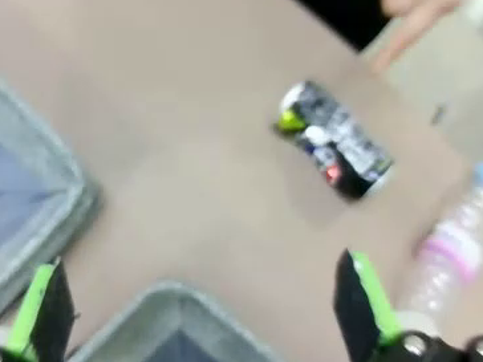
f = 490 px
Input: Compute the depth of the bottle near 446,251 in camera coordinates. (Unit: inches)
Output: 14 in
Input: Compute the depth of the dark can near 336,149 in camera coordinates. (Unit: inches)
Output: 16 in
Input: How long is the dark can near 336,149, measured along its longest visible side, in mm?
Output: 108 mm
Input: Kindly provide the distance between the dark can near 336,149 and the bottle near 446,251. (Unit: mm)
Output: 134 mm
